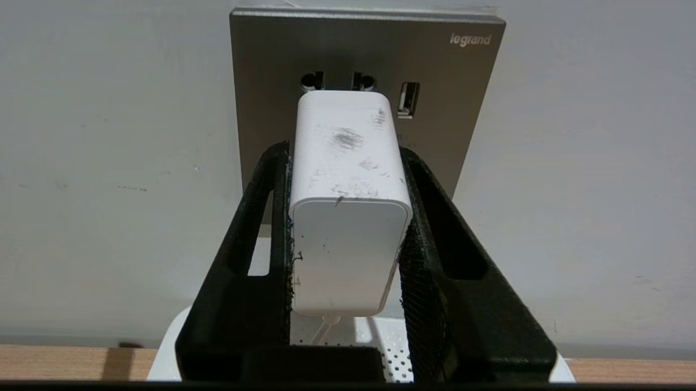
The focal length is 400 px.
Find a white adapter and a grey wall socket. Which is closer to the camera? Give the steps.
White adapter: pixel (348, 211), depth: about 9.5 cm
Grey wall socket: pixel (467, 106), depth: about 13.6 cm
Depths: 9.5 < 13.6
Closer to the camera: white adapter
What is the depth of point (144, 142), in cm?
15.6
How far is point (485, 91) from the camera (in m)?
0.13
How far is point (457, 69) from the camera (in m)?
0.13
